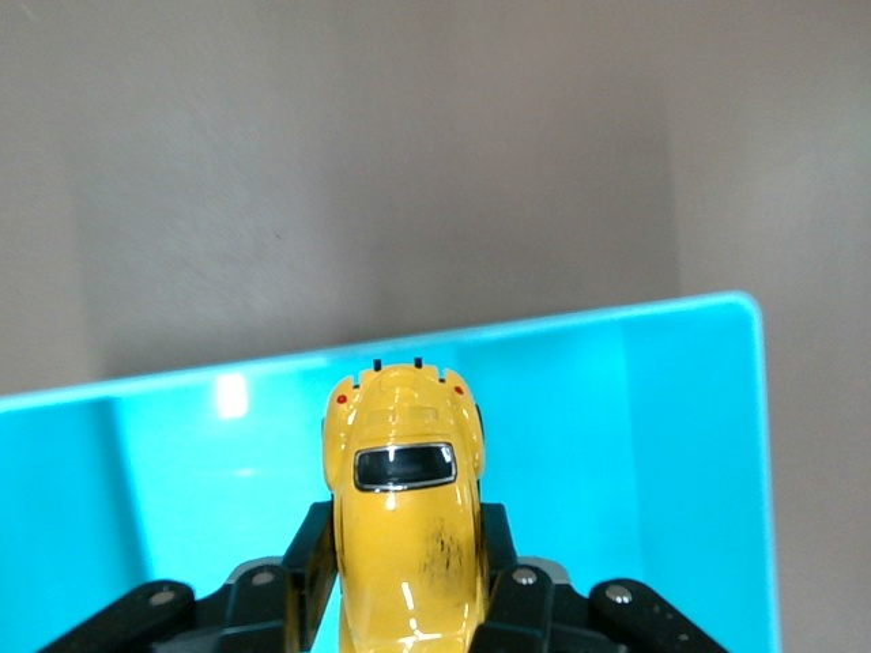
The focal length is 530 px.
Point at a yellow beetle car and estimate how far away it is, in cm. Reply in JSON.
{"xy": [403, 436], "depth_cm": 14.0}
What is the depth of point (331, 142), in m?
0.285
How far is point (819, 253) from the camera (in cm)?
35.4
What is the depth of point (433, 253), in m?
0.300
